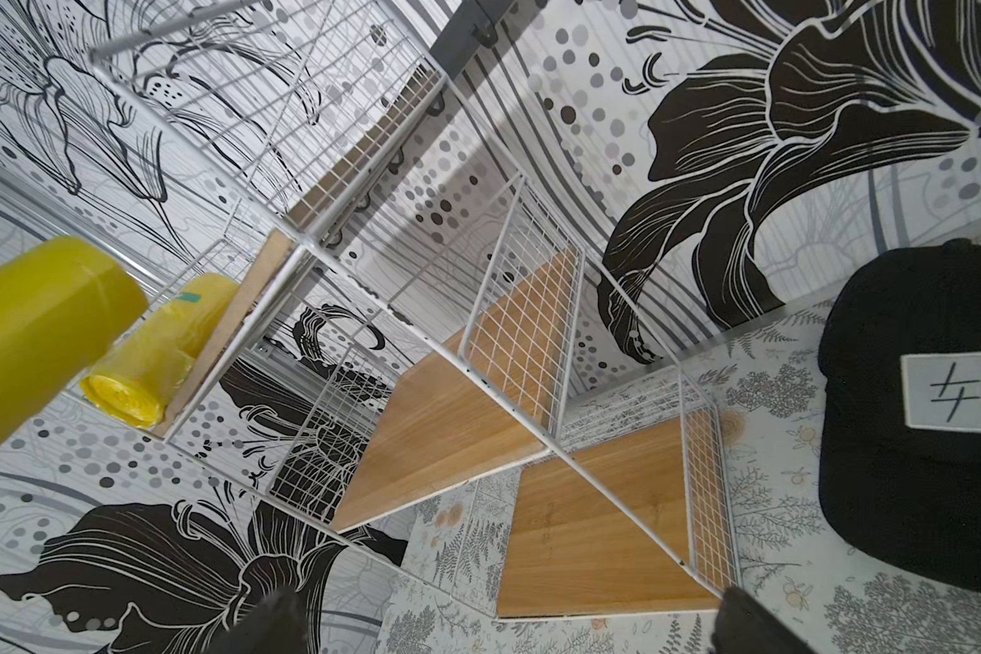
The gap between the jaw tips and the black cap located at (956, 416) is about 13.4 inches.
